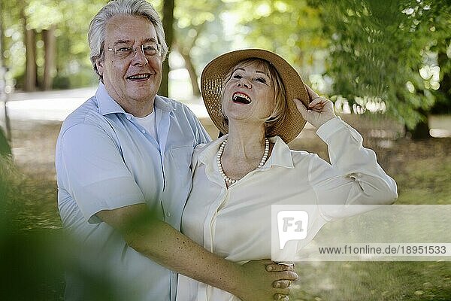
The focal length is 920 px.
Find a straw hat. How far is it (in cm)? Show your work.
Position in the image: (287, 79)
Edges: (202, 71), (306, 104)
Span in the image = sqrt((306 - 202)^2 + (104 - 71)^2) = 109 px
Actual span: about 31.7 cm
Depth = focal length * actual span / span in the image = 920 * 31.7 / 109 = 267.6 cm
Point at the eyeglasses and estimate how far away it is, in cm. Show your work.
Position in the image: (130, 50)
Edges: (105, 50), (161, 49)
Span in the image = sqrt((161 - 105)^2 + (50 - 49)^2) = 56 px
Actual span: about 15.4 cm
Depth = focal length * actual span / span in the image = 920 * 15.4 / 56 = 253.0 cm
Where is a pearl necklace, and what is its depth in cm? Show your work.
Position in the image: (221, 154)
Edges: (218, 166), (268, 151)
Span in the image = sqrt((268 - 218)^2 + (166 - 151)^2) = 52 px
Actual span: about 14.8 cm
Depth = focal length * actual span / span in the image = 920 * 14.8 / 52 = 261.8 cm
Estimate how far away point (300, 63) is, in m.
3.440
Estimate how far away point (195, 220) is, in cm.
257.9
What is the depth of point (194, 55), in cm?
306.6
